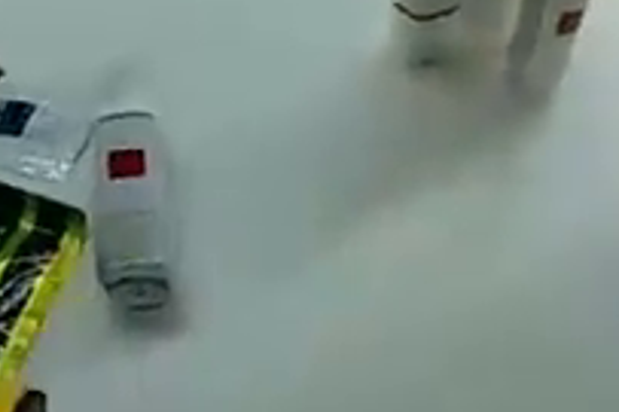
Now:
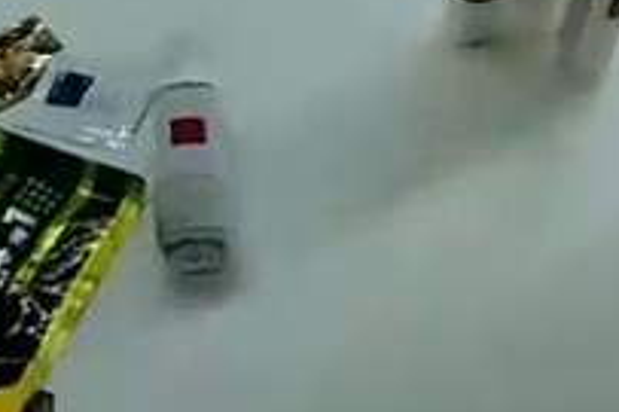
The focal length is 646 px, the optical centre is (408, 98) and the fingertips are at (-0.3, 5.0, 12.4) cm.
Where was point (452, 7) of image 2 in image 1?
[399, 25]
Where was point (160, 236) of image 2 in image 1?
[101, 273]
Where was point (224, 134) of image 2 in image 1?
[166, 164]
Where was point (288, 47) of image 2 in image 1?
[232, 70]
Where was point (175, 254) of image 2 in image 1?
[118, 290]
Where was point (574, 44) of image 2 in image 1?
[524, 61]
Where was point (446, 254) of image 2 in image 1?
[397, 282]
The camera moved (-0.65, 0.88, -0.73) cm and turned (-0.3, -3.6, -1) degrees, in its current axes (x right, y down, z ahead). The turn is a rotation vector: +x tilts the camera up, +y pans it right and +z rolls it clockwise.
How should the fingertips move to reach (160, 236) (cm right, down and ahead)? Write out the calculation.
In image 1: (101, 273)
Lens distortion: too large to triangulate
Depth ≈ 22.2 cm
Right of the camera ≈ -9.2 cm
Down from the camera ≈ 5.1 cm
Offset = (right, down, depth) - fingertips = (-9.2, 5.1, 22.2) - (-0.3, 5.0, 12.4) = (-8.9, 0.1, 9.8) cm
Between the fingers? no
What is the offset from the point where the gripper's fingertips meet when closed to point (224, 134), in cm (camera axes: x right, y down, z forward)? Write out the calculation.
In image 1: (166, 164)
Lens distortion: too large to triangulate
Depth ≈ 29.6 cm
Right of the camera ≈ -8.7 cm
Down from the camera ≈ 1.7 cm
Offset = (right, down, depth) - fingertips = (-8.7, 1.7, 29.6) - (-0.3, 5.0, 12.4) = (-8.4, -3.3, 17.2) cm
Between the fingers? no
